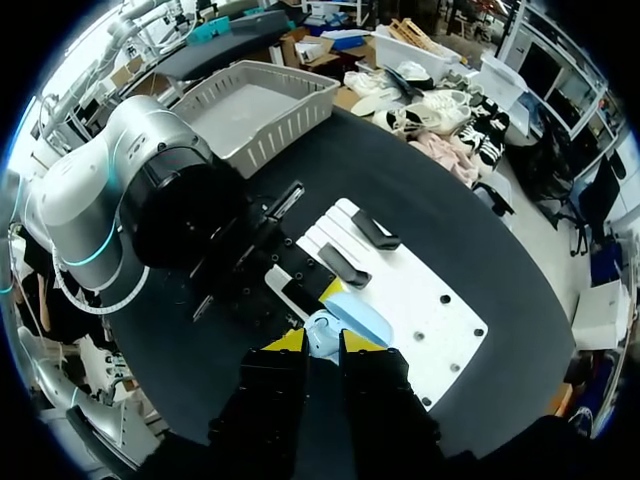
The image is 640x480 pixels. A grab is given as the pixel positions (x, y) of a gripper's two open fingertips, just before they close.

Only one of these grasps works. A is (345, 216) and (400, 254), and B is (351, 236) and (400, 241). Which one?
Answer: A

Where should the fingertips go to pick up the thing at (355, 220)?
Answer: [[362, 247], [383, 224]]

